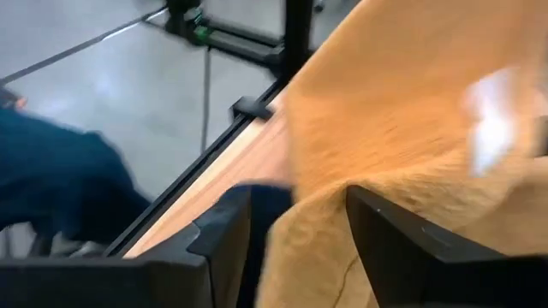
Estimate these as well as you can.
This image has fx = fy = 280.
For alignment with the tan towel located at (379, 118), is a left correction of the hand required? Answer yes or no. No.
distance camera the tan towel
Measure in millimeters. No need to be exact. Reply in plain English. About 137 millimetres from the camera.
